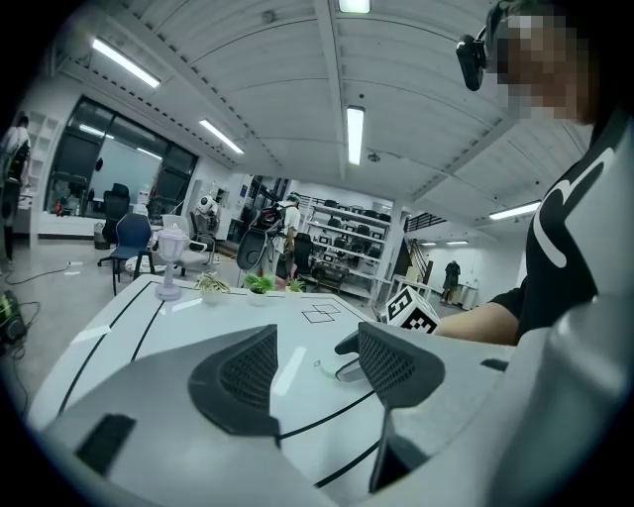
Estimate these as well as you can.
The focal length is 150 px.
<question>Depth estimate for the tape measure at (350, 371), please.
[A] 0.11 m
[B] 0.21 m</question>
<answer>[B] 0.21 m</answer>
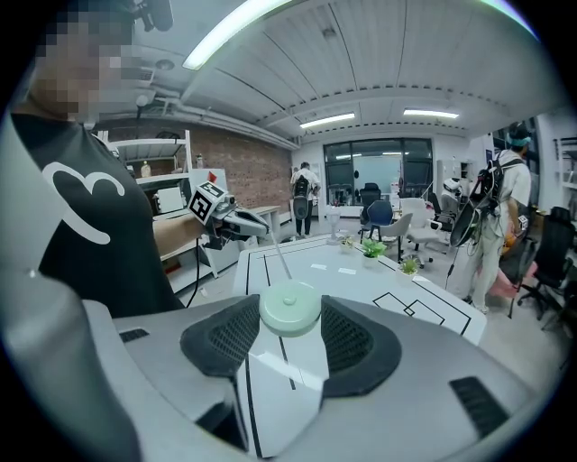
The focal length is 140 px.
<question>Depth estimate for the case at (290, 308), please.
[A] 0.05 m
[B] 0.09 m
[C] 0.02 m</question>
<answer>[B] 0.09 m</answer>
